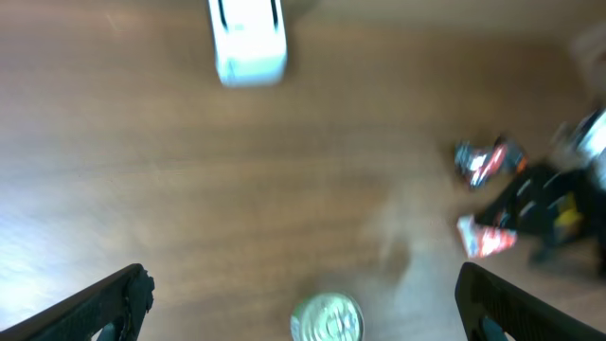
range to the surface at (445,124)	0.51 meters.
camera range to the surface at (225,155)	0.38 meters.
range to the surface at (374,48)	0.52 meters.
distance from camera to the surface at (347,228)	0.40 meters.
